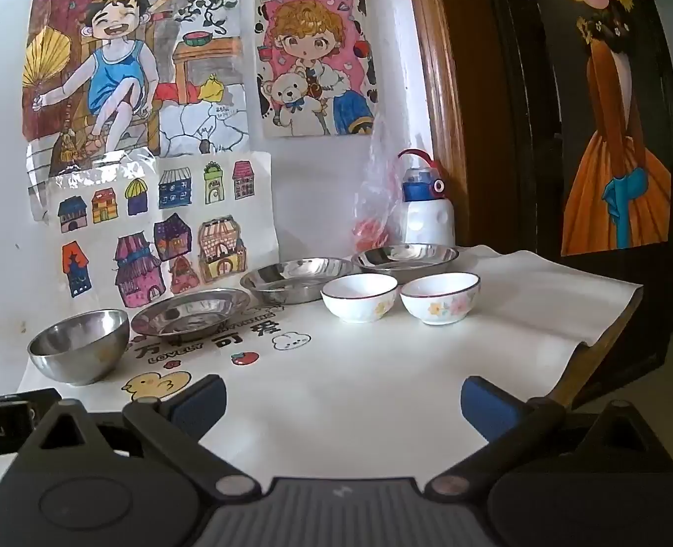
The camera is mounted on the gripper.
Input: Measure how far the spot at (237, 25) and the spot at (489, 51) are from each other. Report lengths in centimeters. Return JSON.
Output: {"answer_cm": 53.9}
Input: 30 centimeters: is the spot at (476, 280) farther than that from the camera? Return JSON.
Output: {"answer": true}
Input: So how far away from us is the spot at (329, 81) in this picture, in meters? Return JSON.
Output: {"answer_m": 0.637}
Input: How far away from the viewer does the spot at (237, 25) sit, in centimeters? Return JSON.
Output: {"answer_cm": 51.7}
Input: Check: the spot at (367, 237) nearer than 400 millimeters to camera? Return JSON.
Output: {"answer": false}
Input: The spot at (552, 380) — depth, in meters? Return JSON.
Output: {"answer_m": 0.243}
